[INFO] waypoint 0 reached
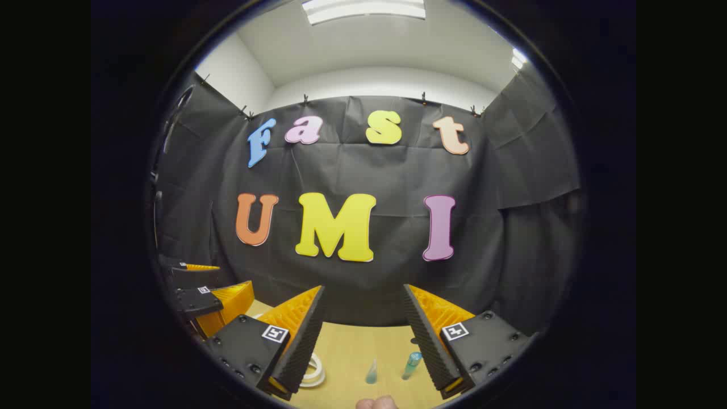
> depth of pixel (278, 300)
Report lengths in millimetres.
860 mm.
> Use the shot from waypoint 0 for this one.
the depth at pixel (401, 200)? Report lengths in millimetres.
811 mm.
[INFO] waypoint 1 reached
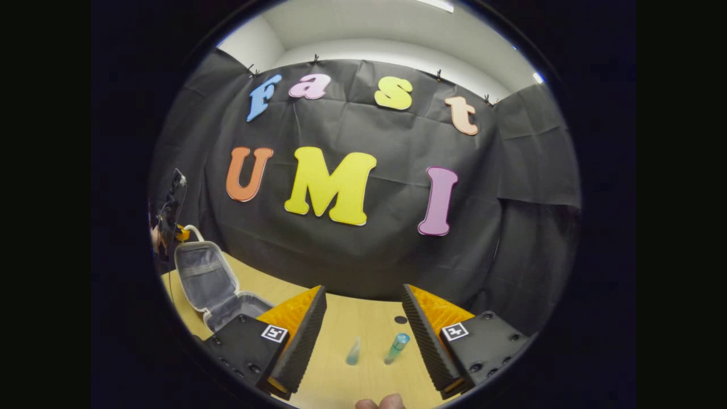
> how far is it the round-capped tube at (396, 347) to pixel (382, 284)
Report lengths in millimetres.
472 mm.
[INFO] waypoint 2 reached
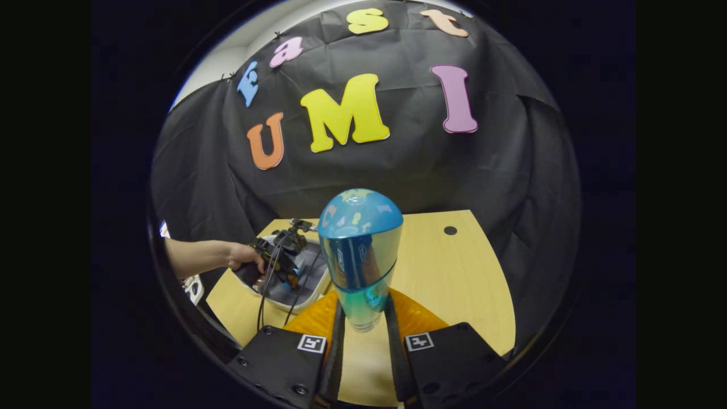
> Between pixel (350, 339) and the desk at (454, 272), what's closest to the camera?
Pixel (350, 339).
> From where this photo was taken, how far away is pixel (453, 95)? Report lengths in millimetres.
498 mm.
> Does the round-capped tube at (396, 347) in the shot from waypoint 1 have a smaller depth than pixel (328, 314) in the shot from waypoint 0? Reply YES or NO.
YES.
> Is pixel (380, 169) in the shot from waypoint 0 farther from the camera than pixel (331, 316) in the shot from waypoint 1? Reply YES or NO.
YES.
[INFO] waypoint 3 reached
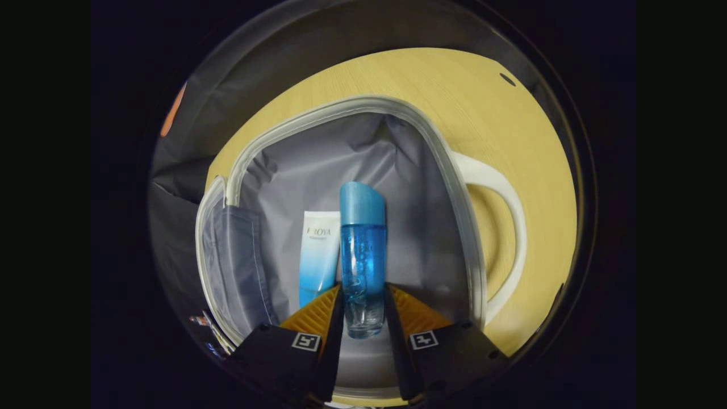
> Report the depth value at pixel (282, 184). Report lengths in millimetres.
238 mm.
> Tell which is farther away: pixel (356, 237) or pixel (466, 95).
Pixel (466, 95).
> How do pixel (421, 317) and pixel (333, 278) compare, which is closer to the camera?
Pixel (421, 317).
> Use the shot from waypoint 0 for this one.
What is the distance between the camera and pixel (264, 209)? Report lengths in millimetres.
935 mm.
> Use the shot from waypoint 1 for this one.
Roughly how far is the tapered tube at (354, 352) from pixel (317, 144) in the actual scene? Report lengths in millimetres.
894 mm.
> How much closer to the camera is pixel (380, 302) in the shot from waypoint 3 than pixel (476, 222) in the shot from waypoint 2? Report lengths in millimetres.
517 mm.
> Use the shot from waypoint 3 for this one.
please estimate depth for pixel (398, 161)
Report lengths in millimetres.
181 mm.
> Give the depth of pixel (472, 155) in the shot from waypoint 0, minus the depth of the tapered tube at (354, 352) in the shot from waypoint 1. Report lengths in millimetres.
484 mm.
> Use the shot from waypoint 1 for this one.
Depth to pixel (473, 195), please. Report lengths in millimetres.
781 mm.
